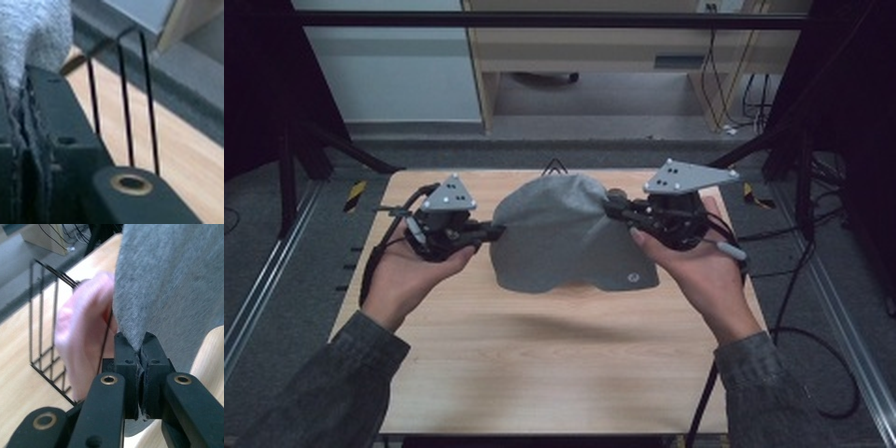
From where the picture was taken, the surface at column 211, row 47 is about 1814 mm away.
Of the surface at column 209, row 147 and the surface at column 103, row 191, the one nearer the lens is the surface at column 103, row 191.
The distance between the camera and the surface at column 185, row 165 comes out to 526 mm.
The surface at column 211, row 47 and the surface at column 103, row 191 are 1789 mm apart.
